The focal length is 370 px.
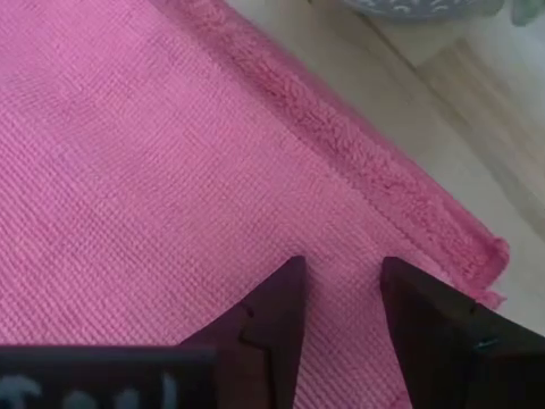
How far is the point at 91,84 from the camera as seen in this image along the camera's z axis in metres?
0.132

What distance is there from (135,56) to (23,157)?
0.049m

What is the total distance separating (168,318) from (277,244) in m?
0.038

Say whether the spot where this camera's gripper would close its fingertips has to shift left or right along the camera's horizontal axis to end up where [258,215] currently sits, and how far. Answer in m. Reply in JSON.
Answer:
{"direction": "left", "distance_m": 0.026}

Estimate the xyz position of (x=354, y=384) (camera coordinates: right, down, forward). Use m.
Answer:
(0.023, 0.051, 0.101)

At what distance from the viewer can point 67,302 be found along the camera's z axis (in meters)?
0.113

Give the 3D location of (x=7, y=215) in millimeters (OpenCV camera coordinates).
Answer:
(-81, 3, 122)

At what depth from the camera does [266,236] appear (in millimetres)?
114

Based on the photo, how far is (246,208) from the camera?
0.117 metres

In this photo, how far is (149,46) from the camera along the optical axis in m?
0.134

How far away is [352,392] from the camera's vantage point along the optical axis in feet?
0.330

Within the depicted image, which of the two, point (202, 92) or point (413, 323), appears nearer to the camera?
point (413, 323)

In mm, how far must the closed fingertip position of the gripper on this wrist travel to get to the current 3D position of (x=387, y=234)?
17

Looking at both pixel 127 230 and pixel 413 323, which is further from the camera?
pixel 127 230

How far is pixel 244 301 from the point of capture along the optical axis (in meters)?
0.076

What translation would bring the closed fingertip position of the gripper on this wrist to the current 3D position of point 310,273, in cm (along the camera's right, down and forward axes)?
(-1.0, 0.1, 0.2)

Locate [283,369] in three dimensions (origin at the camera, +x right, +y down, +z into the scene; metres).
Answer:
(0.002, 0.032, 0.072)

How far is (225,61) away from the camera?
0.131 m

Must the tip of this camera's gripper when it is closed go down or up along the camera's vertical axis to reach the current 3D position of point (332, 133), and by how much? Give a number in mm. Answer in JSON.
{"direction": "up", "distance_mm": 42}

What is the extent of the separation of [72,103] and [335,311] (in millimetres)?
110

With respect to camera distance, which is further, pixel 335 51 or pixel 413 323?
pixel 335 51

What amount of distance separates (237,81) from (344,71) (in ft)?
0.122

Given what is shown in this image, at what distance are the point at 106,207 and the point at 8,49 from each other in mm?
70

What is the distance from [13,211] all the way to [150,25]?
7.7 centimetres

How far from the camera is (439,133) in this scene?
0.389 ft
